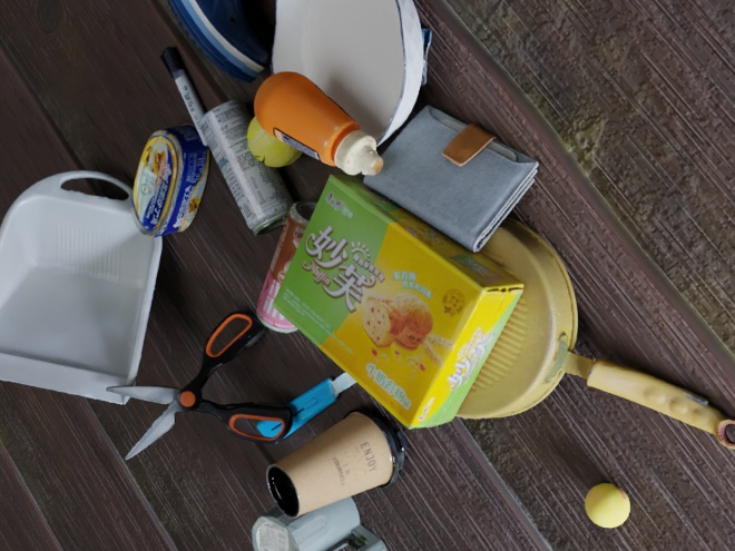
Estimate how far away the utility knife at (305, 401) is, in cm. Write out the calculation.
Edges: (264, 436), (351, 377)
True size across the view ≈ 12.2 cm
Size in pixels = sqrt((351 - 264)^2 + (436 - 377)^2) = 105 px
Focal length ≈ 1020 px
Distance = focal length * true size / size in pixels = 1020 * 12.2 / 105 = 118.5 cm
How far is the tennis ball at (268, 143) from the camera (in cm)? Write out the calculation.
Edges: (250, 120), (299, 158)
True size across the view ≈ 6.7 cm
Size in pixels = sqrt((299 - 250)^2 + (158 - 120)^2) = 62 px
Distance = focal length * true size / size in pixels = 1020 * 6.7 / 62 = 110.2 cm
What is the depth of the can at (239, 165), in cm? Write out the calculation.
Edges: (217, 105), (277, 227)
True size across the view ≈ 15.1 cm
Size in pixels = sqrt((277 - 217)^2 + (227 - 105)^2) = 136 px
Distance = focal length * true size / size in pixels = 1020 * 15.1 / 136 = 113.2 cm
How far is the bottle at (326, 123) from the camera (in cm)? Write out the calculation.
Edges: (255, 93), (383, 162)
True size across the view ≈ 13.9 cm
Size in pixels = sqrt((383 - 255)^2 + (162 - 93)^2) = 145 px
Distance = focal length * true size / size in pixels = 1020 * 13.9 / 145 = 97.8 cm
